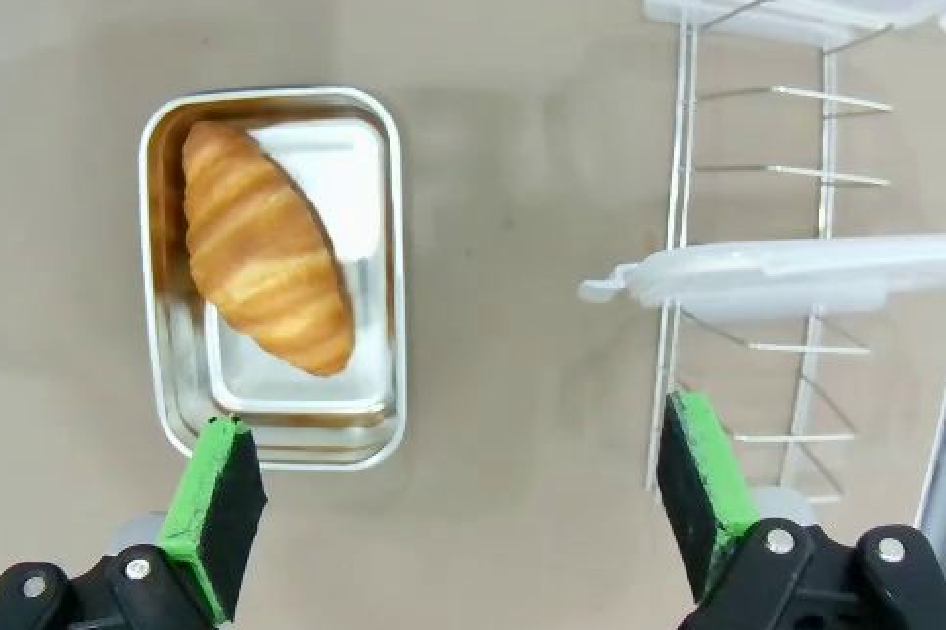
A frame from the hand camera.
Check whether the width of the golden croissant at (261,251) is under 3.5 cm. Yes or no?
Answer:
no
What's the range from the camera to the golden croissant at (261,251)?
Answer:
0.335 m
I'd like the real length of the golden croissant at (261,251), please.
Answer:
0.136 m
